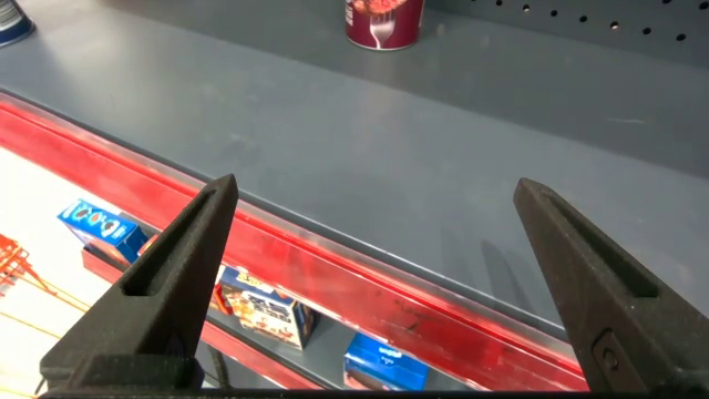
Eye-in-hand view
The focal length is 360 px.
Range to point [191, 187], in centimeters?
20.2
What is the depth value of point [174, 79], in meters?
0.267
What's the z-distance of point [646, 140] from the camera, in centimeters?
22.8
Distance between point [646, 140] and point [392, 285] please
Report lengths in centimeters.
19.4
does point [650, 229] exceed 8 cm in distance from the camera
yes
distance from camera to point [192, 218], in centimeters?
9.7
